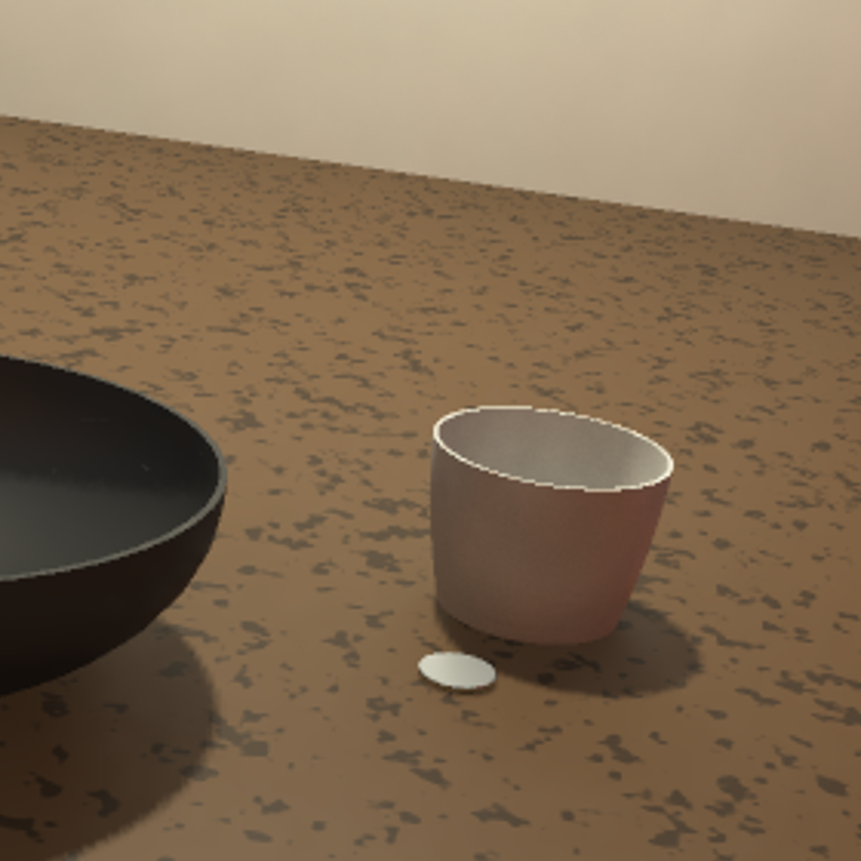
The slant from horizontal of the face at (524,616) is 77°.
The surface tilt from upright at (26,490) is 46°.
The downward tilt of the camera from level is 18°.
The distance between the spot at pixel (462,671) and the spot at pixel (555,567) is 0.04 m.
